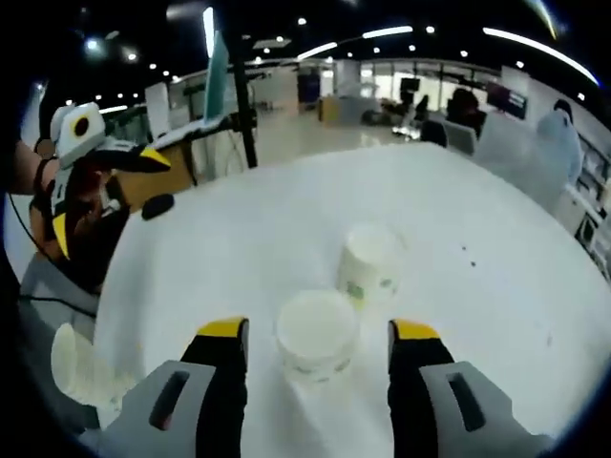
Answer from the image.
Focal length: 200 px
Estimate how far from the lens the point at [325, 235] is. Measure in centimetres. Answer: around 29.8 centimeters
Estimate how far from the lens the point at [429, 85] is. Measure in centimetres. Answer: around 345.0 centimeters
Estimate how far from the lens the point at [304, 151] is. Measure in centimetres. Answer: around 315.0 centimeters
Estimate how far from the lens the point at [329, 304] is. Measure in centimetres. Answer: around 12.0 centimeters
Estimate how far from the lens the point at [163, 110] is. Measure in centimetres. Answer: around 368.7 centimeters
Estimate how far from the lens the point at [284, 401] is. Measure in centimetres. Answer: around 12.8 centimeters
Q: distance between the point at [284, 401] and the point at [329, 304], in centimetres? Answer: around 10.7 centimeters
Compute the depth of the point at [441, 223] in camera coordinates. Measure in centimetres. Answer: around 30.9 centimeters
